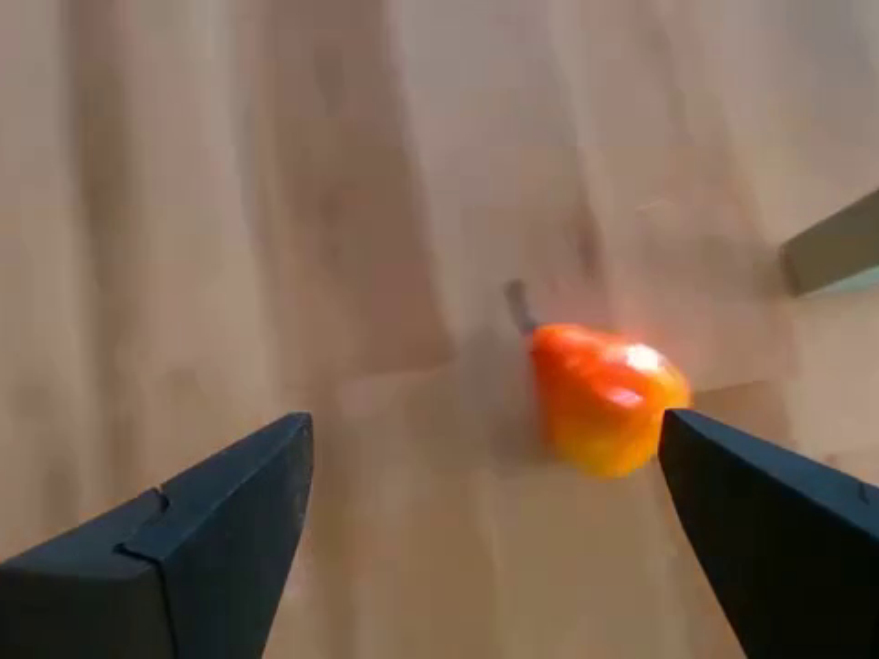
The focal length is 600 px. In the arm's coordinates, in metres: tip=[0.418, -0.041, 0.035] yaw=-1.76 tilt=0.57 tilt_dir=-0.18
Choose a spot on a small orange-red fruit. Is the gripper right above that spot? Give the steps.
Small orange-red fruit: pixel (605, 401)
Where the gripper would land: (485, 435)
Gap right in the image: about 0.023 m
Gap up in the image: about 0.006 m
Image right, in the arm's axes = (cos(yaw), sin(yaw)) = (cos(-1.76), sin(-1.76)) = (-0.188, -0.982)
Image up, in the arm's axes = (-sin(yaw), cos(yaw)) = (0.982, -0.188)
Move = gap right * image right + gap up * image up = 0.023 * (-0.188, -0.982) + 0.006 * (0.982, -0.188) = (0.002, -0.024) m
Target = tip + move = (0.418, -0.041) + (0.002, -0.024) = (0.420, -0.065) m
Length of the move = sqrt(0.002^2 + (-0.024)^2) = 0.024 m
Lined up (within 0.02 m)? 0.024 >= 0.02, so no
